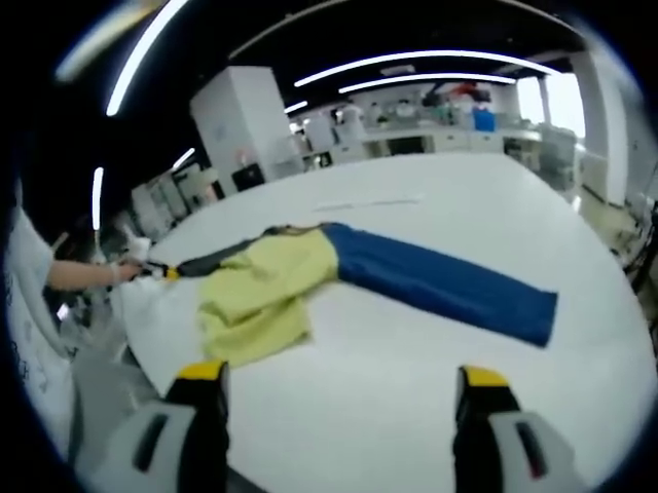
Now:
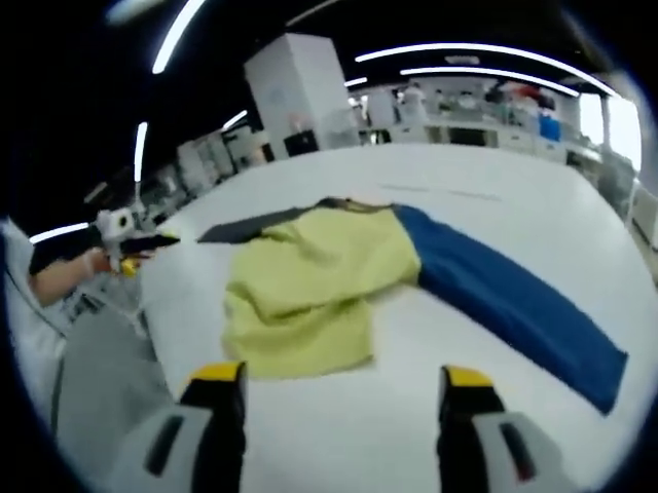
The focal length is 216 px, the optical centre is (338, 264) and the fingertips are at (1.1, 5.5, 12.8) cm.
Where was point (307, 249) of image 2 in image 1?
[255, 270]
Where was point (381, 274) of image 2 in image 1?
[309, 278]
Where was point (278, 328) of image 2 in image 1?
[237, 327]
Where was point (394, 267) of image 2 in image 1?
[318, 271]
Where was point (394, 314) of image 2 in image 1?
[322, 305]
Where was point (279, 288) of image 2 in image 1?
[237, 301]
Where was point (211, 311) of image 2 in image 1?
[188, 329]
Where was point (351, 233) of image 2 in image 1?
[286, 253]
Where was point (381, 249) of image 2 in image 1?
[309, 260]
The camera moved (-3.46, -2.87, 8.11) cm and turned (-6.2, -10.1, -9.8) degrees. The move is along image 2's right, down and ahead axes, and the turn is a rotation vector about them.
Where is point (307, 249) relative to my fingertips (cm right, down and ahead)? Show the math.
In image 1: (255, 270)
Lens distortion: small
With the camera's turn undone = (255, 270) rotated by (6.2, 10.1, 9.8) degrees = (298, 236)
Disparity in y = 236 − 249 = -13 px
Pixels from centre = 236 − 264 = -28 px
Depth = (focal length × move down − pixels from centre × move ahead) ÷ disparity = (216 × (-2.87) − (-28) × 8.11) ÷ (-13) = (-619.92 − (-227.08)) ÷ (-13) = -392.84 ÷ (-13) = 30.2 cm
Right of the camera = (x − centre x) × depth ÷ focal length = (307 − 338) × 30.2 ÷ 216 = -4.3 cm
Down from the camera = (y − centre y) × depth ÷ focal length = (249 − 264) × 30.2 ÷ 216 = -2.1 cm
From the fingertips = (right, down, depth) − fingertips = (-4.3, -2.1, 30.2) − (1.1, 5.5, 12.8) = (-5.4, -7.6, 17.4) cm
Would the fingertips close on that exact spot? no
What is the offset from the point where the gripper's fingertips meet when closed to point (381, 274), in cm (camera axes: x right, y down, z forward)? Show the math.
In image 1: (309, 278)
Lens distortion: small
With the camera's turn undone = (309, 278) rotated by (6.2, 10.1, 9.8) degrees = (347, 253)
Disparity in x = 347 − 381 = -34 px
Pixels from centre = 347 − 338 = 9 px
Depth = (focal length × move right − pixels from centre × move ahead) ÷ disparity = (216 × (-3.46) − 9 × 8.11) ÷ (-34) = (-747.36 − 72.99) ÷ (-34) = -820.35 ÷ (-34) = 24.1 cm
Right of the camera ≈ 5.0 cm
Down from the camera ≈ 1.2 cm
From the fingertips = (right, down, depth) − fingertips = (5.0, 1.2, 24.1) − (1.1, 5.5, 12.8) = (3.9, -4.3, 11.3) cm
Would the fingertips close on that exact spot? no
